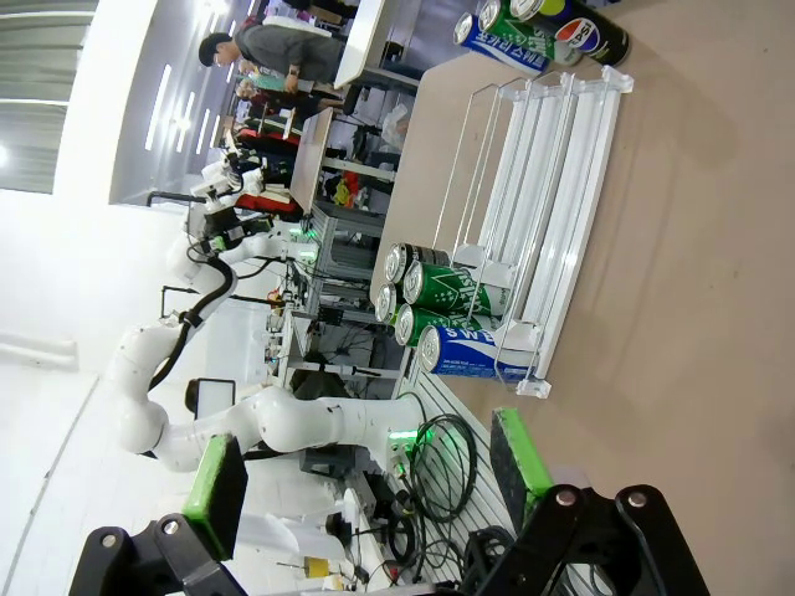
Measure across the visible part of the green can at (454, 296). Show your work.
Physical size ≈ 5.1 cm
Endpoints: (452, 312), (459, 270)
Size in the image = sqrt((459 - 452)^2 + (312 - 270)^2) = 43 px
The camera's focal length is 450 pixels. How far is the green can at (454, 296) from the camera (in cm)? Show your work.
Distance from the camera = focal length * physical size / size in the image = 450 * 5.1 / 43 = 53.4 cm
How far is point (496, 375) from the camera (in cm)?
49.8
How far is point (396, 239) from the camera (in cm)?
101.7
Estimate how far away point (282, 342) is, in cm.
273.3
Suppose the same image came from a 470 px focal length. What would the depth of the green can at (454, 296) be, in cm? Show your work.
Distance from the camera = focal length * physical size / size in the image = 470 * 5.1 / 43 = 55.7 cm
